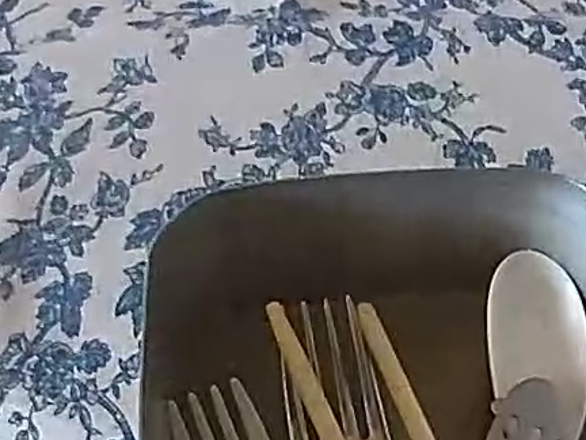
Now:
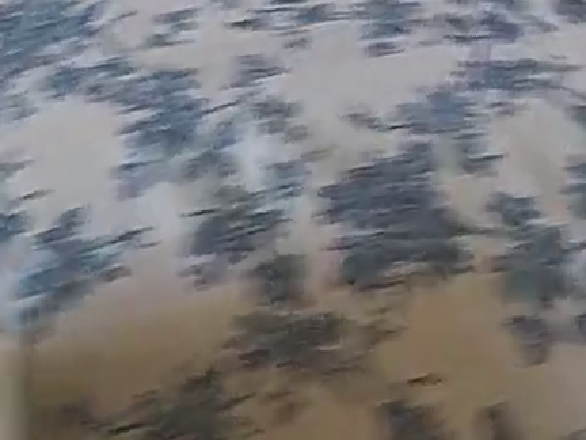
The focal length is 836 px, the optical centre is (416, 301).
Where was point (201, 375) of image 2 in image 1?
out of view
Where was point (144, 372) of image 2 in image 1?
out of view
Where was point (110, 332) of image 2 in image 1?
out of view
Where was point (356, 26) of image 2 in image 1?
out of view
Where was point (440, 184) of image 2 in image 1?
out of view
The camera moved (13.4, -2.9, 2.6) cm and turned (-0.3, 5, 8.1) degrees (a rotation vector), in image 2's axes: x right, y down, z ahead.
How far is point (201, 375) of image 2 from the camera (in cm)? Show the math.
Match in image 1: out of view, so can't triangulate
Estimated depth ≈ 24.5 cm
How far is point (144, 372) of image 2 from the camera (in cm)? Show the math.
Match in image 1: out of view, so can't triangulate
Estimated depth ≈ 24.5 cm
